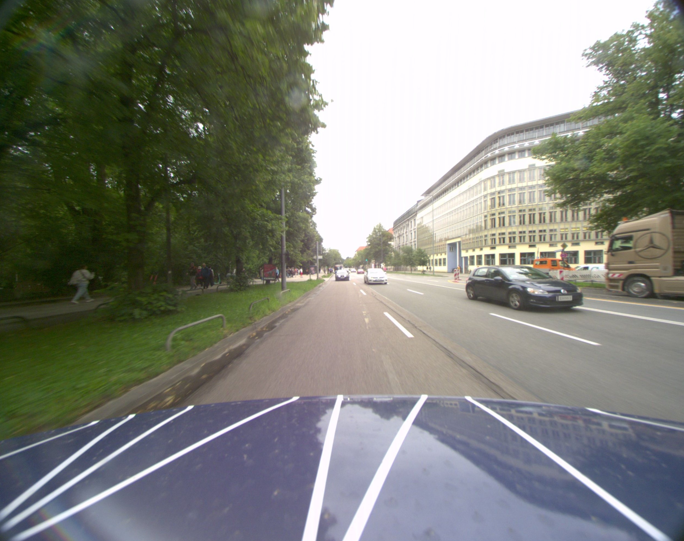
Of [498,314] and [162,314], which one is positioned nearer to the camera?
[162,314]

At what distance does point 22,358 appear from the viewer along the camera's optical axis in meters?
4.34

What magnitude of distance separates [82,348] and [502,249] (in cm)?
4816

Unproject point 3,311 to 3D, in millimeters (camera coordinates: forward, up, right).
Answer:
(8537, -1407, -11703)

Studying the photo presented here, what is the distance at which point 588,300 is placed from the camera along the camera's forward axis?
475 inches

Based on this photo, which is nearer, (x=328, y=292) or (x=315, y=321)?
(x=315, y=321)

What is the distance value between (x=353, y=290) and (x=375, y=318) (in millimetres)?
10427

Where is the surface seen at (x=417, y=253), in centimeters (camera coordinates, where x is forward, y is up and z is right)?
(5205, 345, 1564)

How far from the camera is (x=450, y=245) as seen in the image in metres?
58.9

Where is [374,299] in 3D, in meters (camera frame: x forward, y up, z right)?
(12.99, -1.53, 1.66)

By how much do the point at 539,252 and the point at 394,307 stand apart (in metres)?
39.9

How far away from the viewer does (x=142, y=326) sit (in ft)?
20.6

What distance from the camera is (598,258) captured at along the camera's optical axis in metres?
35.6

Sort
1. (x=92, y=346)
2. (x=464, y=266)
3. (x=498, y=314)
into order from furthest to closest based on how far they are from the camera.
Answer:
(x=464, y=266), (x=498, y=314), (x=92, y=346)

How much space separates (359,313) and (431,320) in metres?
2.61

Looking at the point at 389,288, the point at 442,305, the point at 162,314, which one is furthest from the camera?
the point at 389,288

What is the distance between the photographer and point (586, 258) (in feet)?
119

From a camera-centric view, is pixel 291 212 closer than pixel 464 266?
Yes

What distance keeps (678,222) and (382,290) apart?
14.2m

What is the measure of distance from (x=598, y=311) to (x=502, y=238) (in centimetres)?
3726

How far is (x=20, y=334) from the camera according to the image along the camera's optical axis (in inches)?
216

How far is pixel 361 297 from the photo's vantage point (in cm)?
1407

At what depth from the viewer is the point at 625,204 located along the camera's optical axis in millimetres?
16264
